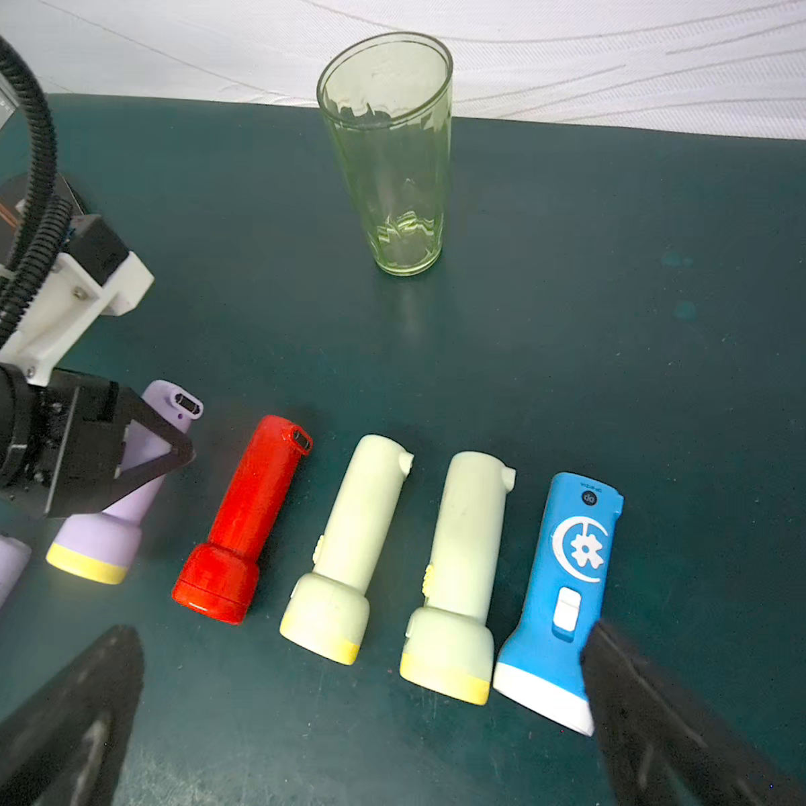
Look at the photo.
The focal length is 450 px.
axial distance tip to the red flashlight at x=215, y=586: 13.0 centimetres
required lateral move for the red flashlight at x=215, y=586: Left
